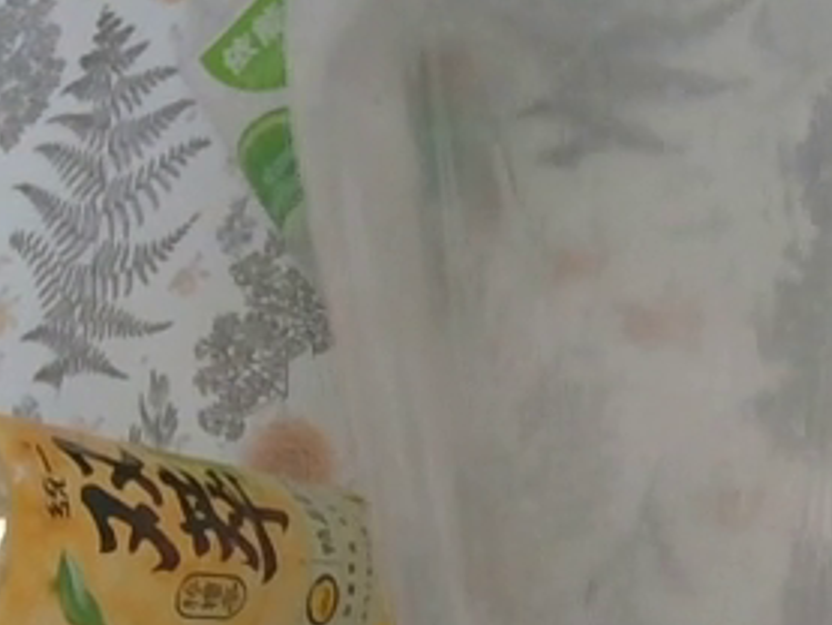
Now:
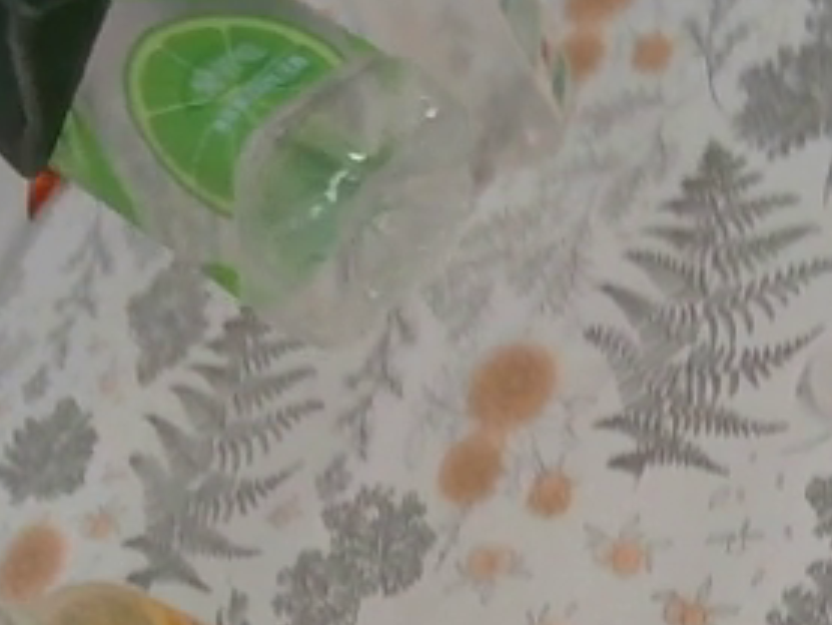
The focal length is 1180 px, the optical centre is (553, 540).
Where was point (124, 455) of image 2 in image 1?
[3, 235]
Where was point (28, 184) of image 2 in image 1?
out of view
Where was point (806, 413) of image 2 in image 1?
[766, 59]
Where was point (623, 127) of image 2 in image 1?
out of view
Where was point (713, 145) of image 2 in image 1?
out of view
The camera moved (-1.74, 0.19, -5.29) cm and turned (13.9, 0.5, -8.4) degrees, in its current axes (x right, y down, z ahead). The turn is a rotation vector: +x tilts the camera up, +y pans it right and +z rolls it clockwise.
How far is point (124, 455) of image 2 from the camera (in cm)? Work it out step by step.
In image 1: (3, 235)
Lens distortion: small
Corrected for the turn = (3, 235) rotated by (-13.9, -0.5, 8.4) degrees = (41, 452)
Disparity in x = 41 − 124 = -83 px
Pixels from centre = 41 − 553 = -512 px
Depth = (focal length × move right − pixels from centre × move ahead) / disparity = (1180 × (-1.74) − (-512) × (-5.29)) / (-83) = (-2053.2 − 2708.48) / (-83) = -4761.68 / (-83) = 57.4 cm
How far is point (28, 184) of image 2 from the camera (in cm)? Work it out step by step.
In image 1: out of view, so can't triangulate
Depth by eye ≈ 69.7 cm
